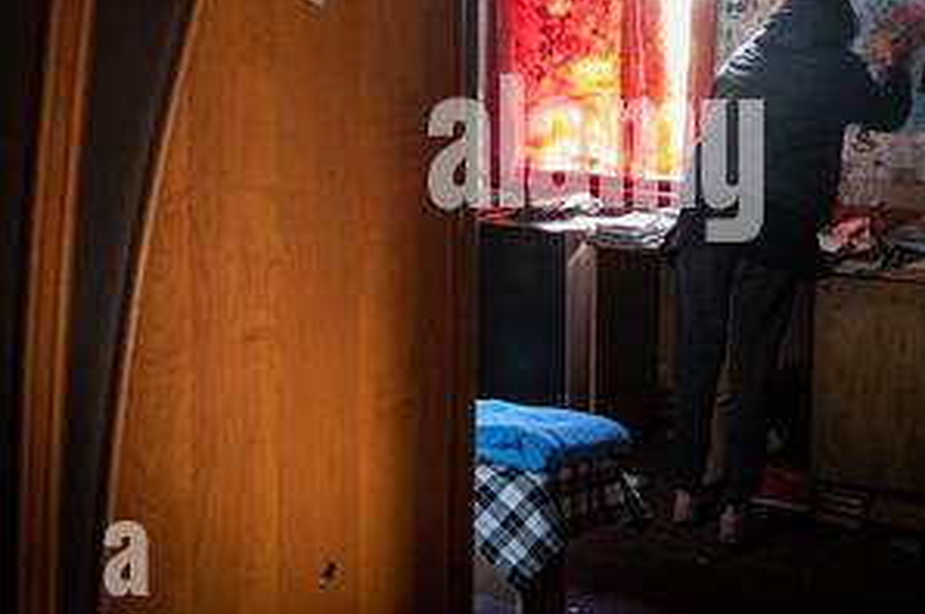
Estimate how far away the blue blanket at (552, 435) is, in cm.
210.9
